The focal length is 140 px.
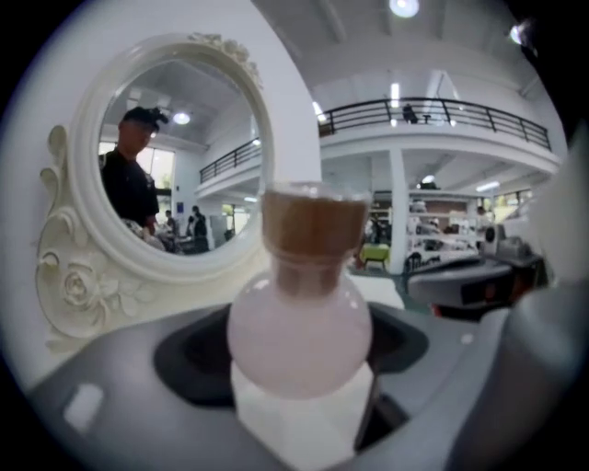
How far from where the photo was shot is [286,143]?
1.675 ft

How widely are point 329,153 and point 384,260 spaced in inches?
105.69

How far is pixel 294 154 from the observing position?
0.58m

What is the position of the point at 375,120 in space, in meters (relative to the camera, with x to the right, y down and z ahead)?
(1.695, -2.439, 2.210)

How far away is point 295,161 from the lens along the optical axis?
0.59m

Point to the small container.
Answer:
(299, 336)

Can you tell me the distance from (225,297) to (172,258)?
15.7cm

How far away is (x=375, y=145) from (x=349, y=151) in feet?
1.63

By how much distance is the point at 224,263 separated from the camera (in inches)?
11.50

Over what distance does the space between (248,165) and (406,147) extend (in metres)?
3.59

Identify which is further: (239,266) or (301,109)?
(301,109)

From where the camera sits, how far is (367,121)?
2.30 m

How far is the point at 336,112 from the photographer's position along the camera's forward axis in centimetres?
255.3

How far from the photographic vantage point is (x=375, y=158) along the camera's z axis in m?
2.44

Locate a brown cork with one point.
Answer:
(311, 226)

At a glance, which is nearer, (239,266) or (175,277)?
(175,277)

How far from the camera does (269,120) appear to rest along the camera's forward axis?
0.40m

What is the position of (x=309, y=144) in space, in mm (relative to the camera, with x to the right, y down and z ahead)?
(91, -564, 771)

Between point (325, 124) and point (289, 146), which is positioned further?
point (325, 124)
